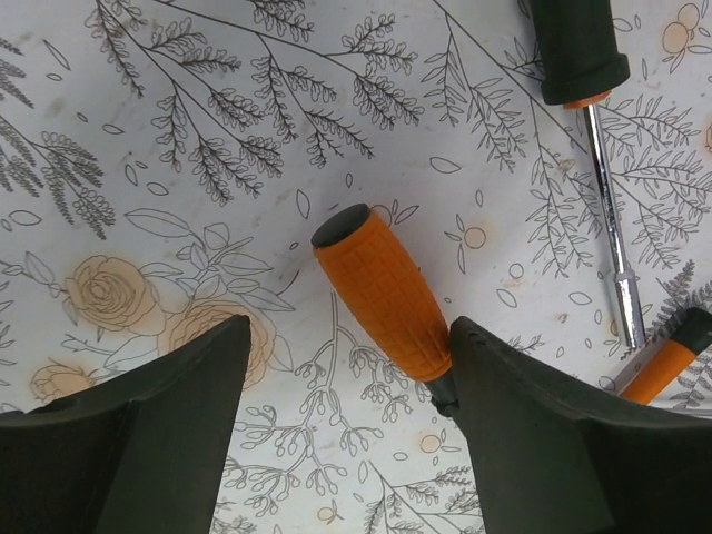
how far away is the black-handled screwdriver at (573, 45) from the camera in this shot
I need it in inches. 4.9in
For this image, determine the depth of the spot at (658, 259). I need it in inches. 6.8in
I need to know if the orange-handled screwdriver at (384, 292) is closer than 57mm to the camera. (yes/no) No
